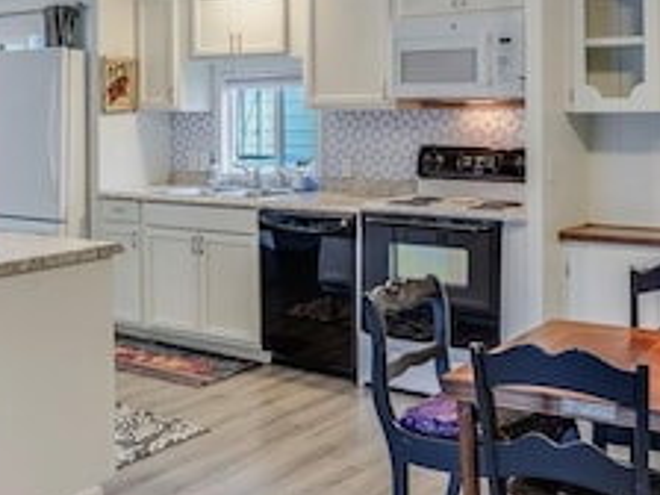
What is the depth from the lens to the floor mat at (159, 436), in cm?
391.8
